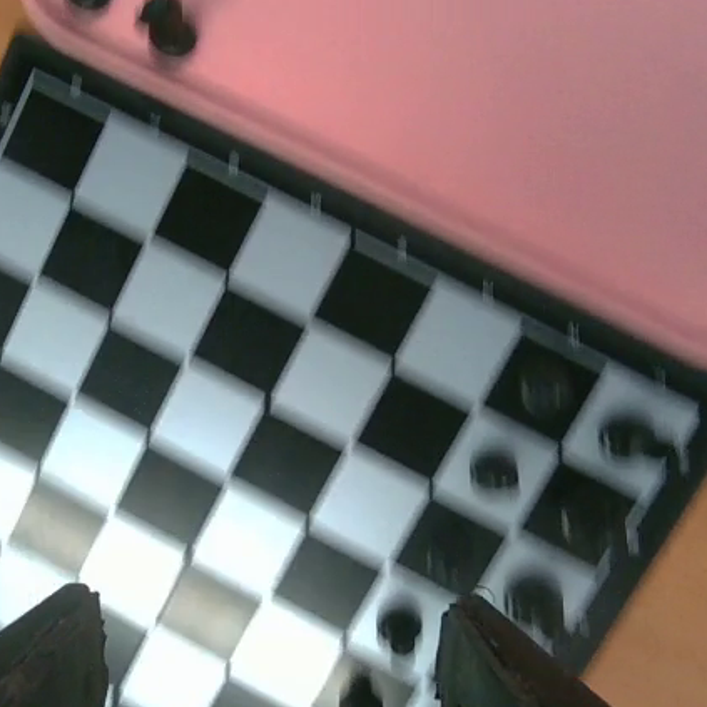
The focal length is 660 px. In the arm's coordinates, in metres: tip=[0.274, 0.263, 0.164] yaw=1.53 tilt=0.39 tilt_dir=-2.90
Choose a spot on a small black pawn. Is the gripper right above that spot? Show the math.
Small black pawn: pixel (360, 704)
Going straight down, the gripper lands at: (324, 465)
Gap right in the image ≈ 0.013 m
Gap up in the image ≈ -0.086 m
Image right, in the arm's axes = (cos(yaw), sin(yaw)) = (cos(1.53), sin(1.53)) = (0.041, 0.999)
Image up, in the arm's axes = (-sin(yaw), cos(yaw)) = (-0.999, 0.041)
Move = gap right * image right + gap up * image up = 0.013 * (0.041, 0.999) + (-0.086) * (-0.999, 0.041) = (0.086, 0.009) m
Target = tip + move = (0.274, 0.263) + (0.086, 0.009) = (0.360, 0.272) m
Distance to move = sqrt(0.086^2 + 0.009^2) = 0.086 m
Lined up (within 0.02 m)? 0.086 >= 0.02, so no
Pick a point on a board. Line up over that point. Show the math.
Board: pixel (189, 383)
Going straight down, the gripper lands at: (324, 465)
Gap right in the image ≈ -0.048 m
Gap up in the image ≈ 0.028 m
Image right, in the arm's axes = (cos(yaw), sin(yaw)) = (cos(1.53), sin(1.53)) = (0.041, 0.999)
Image up, in the arm's axes = (-sin(yaw), cos(yaw)) = (-0.999, 0.041)
Move = gap right * image right + gap up * image up = -0.048 * (0.041, 0.999) + 0.028 * (-0.999, 0.041) = (-0.030, -0.047) m
Target = tip + move = (0.274, 0.263) + (-0.030, -0.047) = (0.244, 0.216) m
Distance to move = sqrt((-0.030)^2 + (-0.047)^2) = 0.056 m
Lined up to begin with (within 0.02 m)? 0.056 >= 0.02, so no
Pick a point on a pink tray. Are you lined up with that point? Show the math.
Pink tray: pixel (605, 144)
Going straight down, the gripper lands at: (324, 465)
Gap right in the image ≈ 0.095 m
Gap up in the image ≈ 0.111 m
Image right, in the arm's axes = (cos(yaw), sin(yaw)) = (cos(1.53), sin(1.53)) = (0.041, 0.999)
Image up, in the arm's axes = (-sin(yaw), cos(yaw)) = (-0.999, 0.041)
Move = gap right * image right + gap up * image up = 0.095 * (0.041, 0.999) + 0.111 * (-0.999, 0.041) = (-0.107, 0.099) m
Target = tip + move = (0.274, 0.263) + (-0.107, 0.099) = (0.167, 0.362) m
Distance to move = sqrt((-0.107)^2 + 0.099^2) = 0.146 m
Lined up (within 0.02 m)? 0.146 >= 0.02, so no
